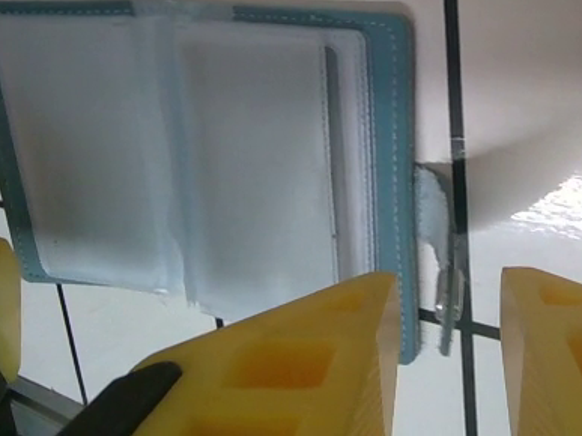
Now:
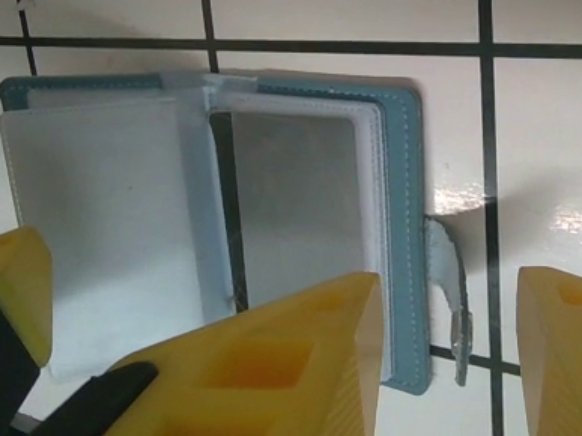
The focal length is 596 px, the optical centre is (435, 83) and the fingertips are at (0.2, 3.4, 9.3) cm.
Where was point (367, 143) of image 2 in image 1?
[351, 77]
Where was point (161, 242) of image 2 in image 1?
[127, 184]
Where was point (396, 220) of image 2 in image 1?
[382, 167]
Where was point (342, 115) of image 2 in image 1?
[324, 44]
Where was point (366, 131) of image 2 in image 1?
[350, 63]
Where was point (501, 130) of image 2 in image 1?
[467, 60]
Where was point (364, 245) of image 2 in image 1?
[348, 194]
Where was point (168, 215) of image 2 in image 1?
[139, 155]
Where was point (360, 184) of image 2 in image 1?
[343, 124]
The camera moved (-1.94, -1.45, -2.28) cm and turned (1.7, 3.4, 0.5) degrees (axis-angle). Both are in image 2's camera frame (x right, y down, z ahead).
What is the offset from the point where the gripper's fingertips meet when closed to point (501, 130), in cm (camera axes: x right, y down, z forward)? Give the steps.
In image 1: (467, 60)
Lens distortion: small
With the camera's turn undone = (467, 60) rotated by (-1.7, -3.4, -0.5) degrees = (431, 78)
Disparity in x = 431 − 501 = -70 px
Pixels from centre = 431 − 435 = -4 px
Depth = (focal length × move right − pixels from centre × move ahead) ÷ disparity = (596 × (-1.94) − (-4) × (-2.28)) ÷ (-70) = (-1156.24 − 9.12) ÷ (-70) = -1165.36 ÷ (-70) = 16.6 cm
Right of the camera = (x − centre x) × depth ÷ focal length = (501 − 435) × 16.6 ÷ 596 = 1.8 cm
Down from the camera = (y − centre y) × depth ÷ focal length = (130 − 83) × 16.6 ÷ 596 = 1.3 cm
Offset = (right, down, depth) − fingertips = (1.8, 1.3, 16.6) − (0.2, 3.4, 9.3) = (1.6, -2.1, 7.3) cm
Is that point where the fingertips would close? no
